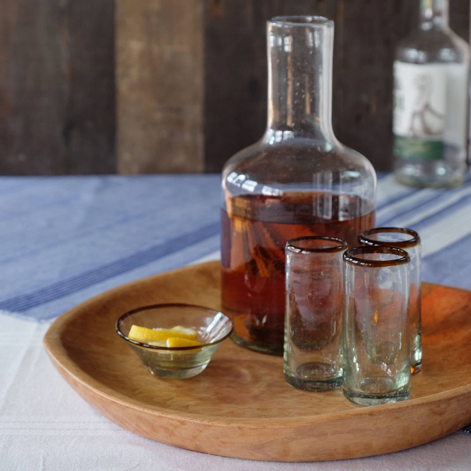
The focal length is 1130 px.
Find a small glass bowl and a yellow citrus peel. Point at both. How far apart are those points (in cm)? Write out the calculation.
Small glass bowl: at (182, 355), depth ≈ 76.0 cm
Yellow citrus peel: at (160, 334), depth ≈ 77.1 cm
Offset in the image plane ≈ 2.0 cm
Depth offset = 77.1 - 76.0 = 1.1 cm
Total distance = √(offset in the image plane² + depth offset²) = √(2.0² + 1.1²) = 2.3 cm
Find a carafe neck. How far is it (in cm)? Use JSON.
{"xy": [299, 78], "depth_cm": 81.1}
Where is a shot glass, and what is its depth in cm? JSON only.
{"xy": [376, 325], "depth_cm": 71.3}
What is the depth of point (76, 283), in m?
1.02
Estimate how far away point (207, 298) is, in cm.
91.8
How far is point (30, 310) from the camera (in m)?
0.94
